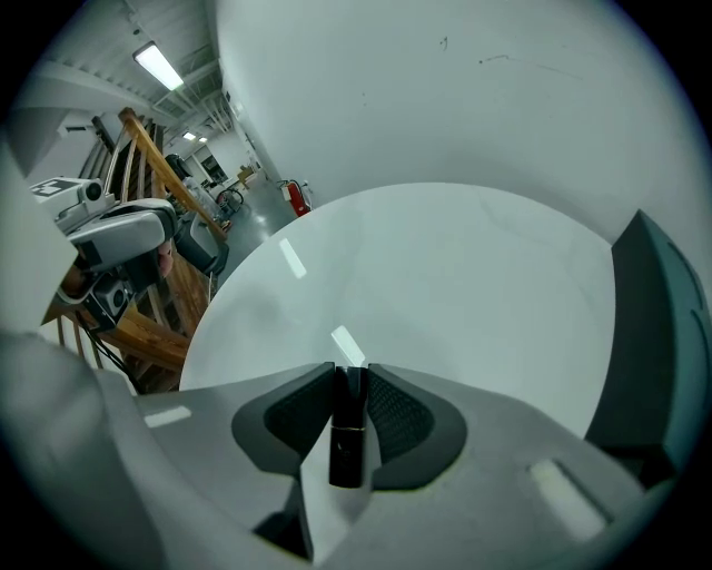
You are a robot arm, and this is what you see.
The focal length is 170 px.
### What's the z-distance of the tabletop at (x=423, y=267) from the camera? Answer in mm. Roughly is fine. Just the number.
150

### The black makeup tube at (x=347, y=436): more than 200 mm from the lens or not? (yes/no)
No.

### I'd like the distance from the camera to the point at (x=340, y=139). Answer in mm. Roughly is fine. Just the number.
498

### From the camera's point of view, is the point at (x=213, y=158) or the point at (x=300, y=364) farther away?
point at (x=213, y=158)

